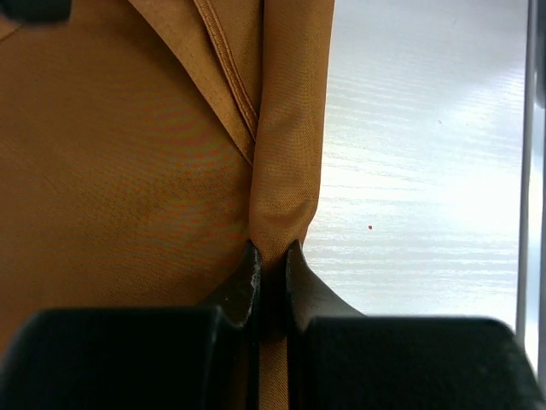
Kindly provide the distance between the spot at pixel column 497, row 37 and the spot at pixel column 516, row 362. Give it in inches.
8.9 in
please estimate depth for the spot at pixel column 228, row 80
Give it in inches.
6.1 in
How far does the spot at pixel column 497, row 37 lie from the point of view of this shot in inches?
7.6 in
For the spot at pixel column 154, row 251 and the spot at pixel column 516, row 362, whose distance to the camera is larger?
the spot at pixel column 154, row 251
